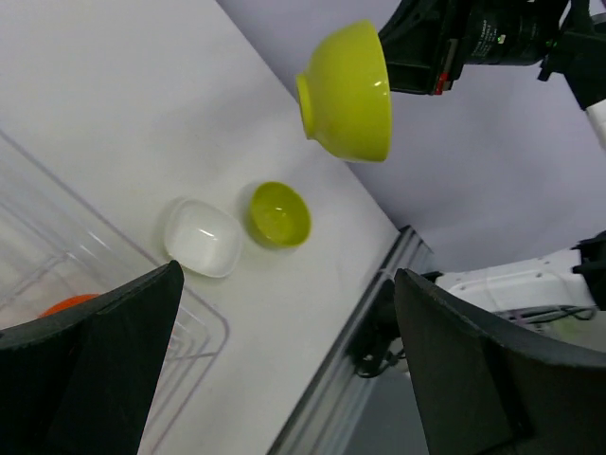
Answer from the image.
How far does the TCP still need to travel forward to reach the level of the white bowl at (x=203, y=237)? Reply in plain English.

Around 9.7 in to go.

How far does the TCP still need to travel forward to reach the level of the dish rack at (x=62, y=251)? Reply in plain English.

Around 6.4 in to go.

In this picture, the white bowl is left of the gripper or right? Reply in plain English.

Left for the white bowl.

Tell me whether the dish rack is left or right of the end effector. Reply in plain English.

The answer is left.

